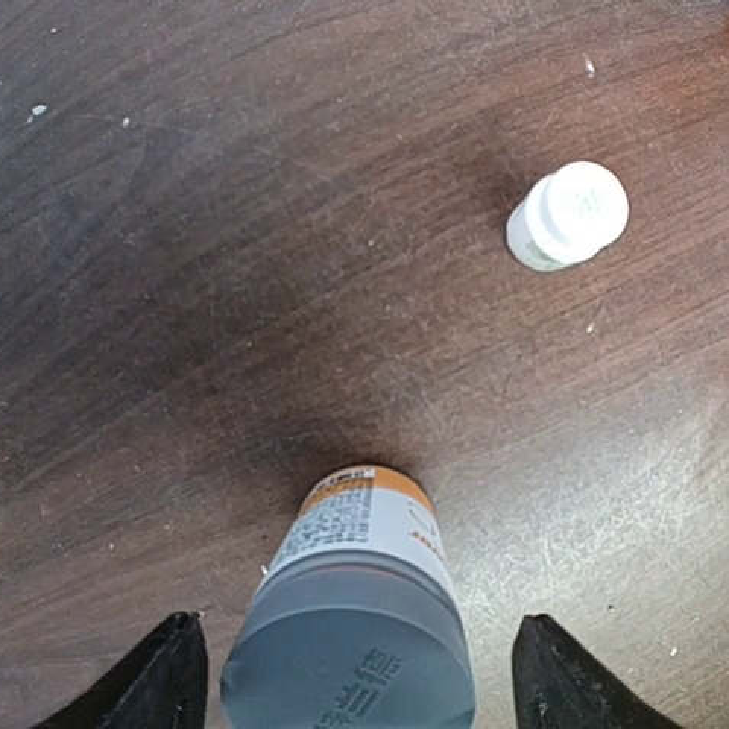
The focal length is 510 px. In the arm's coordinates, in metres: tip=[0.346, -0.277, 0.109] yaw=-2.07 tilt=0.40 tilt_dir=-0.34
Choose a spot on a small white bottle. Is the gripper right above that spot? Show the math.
Small white bottle: at (573, 213)
Spot straight below the gripper: (361, 645)
Gap right in the picture: about 0.057 m
Gap up in the picture: about 0.100 m
Picture right, in the arm's axes = (cos(yaw), sin(yaw)) = (cos(-2.07), sin(-2.07)) = (-0.479, -0.878)
Picture up, in the arm's axes = (-sin(yaw), cos(yaw)) = (0.878, -0.479)
Move = gap right * picture right + gap up * picture up = 0.057 * (-0.479, -0.878) + 0.100 * (0.878, -0.479) = (0.060, -0.098) m
New position = tip + move = (0.346, -0.277) + (0.060, -0.098) = (0.406, -0.375) m
Distance to move = sqrt(0.060^2 + (-0.098)^2) = 0.115 m
Lined up (within 0.02 m)? 0.115 >= 0.02, so no
